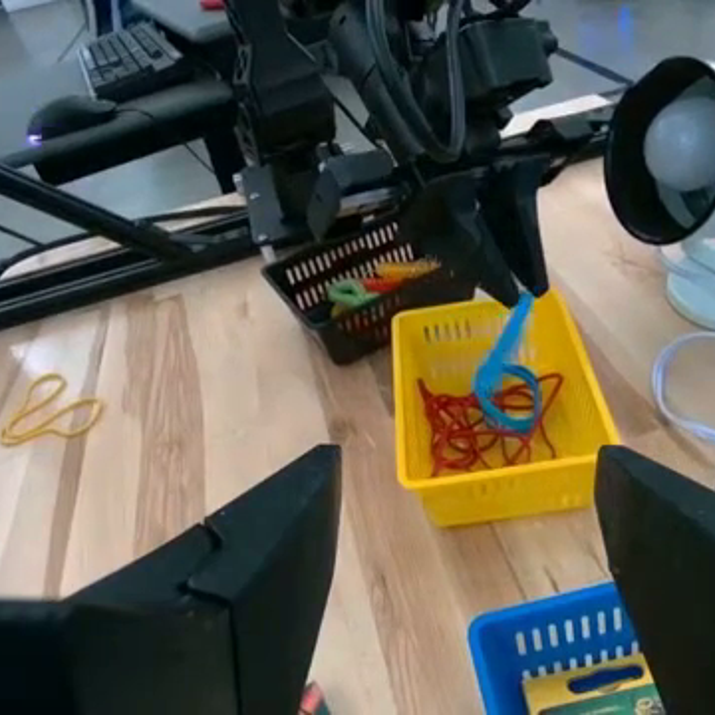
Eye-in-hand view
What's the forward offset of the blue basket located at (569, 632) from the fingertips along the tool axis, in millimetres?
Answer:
118
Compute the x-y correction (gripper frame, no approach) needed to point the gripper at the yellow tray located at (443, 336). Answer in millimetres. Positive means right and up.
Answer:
(15, -88)
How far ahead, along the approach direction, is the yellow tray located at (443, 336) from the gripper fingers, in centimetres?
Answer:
33.1
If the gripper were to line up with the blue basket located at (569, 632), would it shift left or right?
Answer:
right
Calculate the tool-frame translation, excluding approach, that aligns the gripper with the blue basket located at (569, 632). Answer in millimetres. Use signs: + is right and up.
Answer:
(58, -148)
